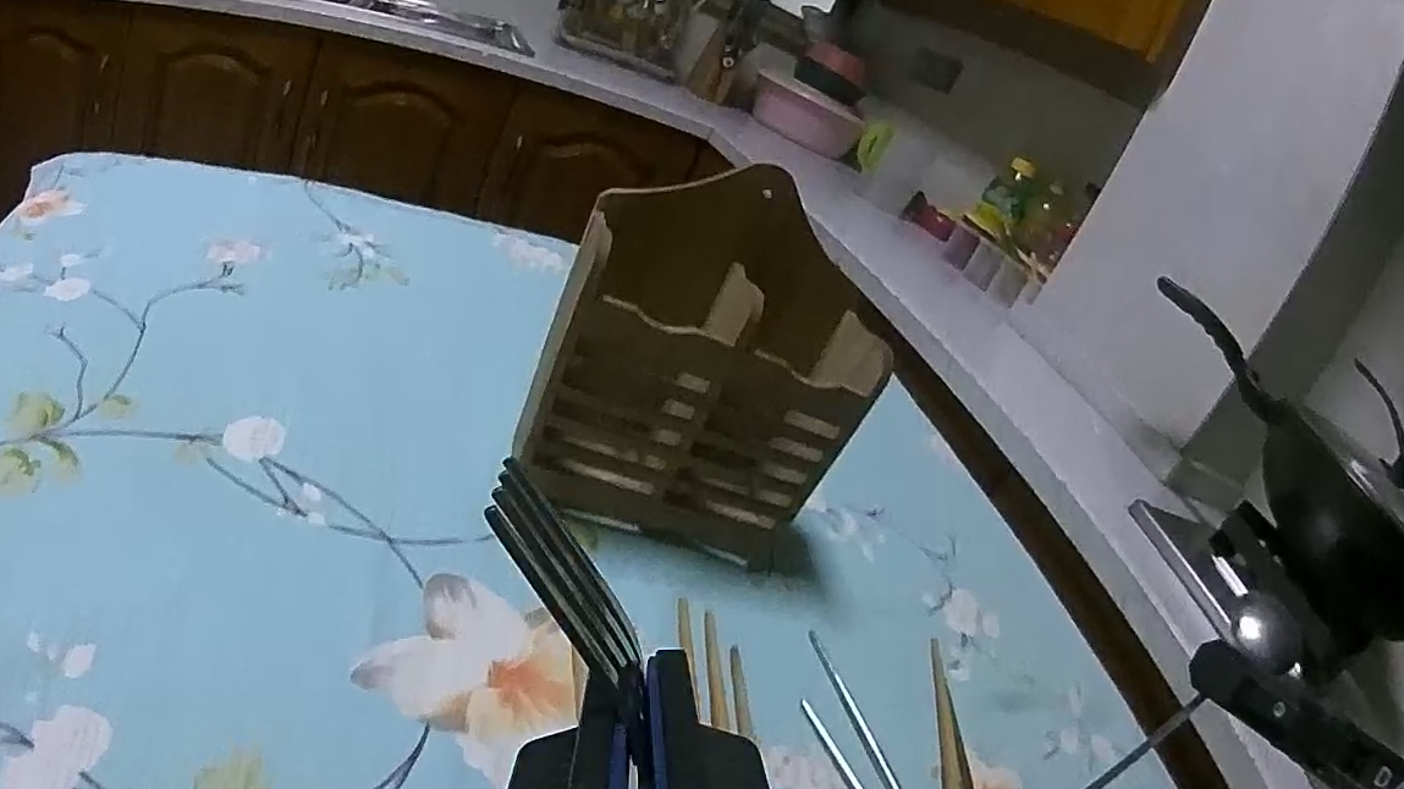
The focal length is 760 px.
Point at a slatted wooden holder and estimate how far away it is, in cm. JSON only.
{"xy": [709, 365], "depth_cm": 32.4}
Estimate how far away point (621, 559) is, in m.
0.364
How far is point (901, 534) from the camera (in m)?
0.494
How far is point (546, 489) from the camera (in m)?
0.362
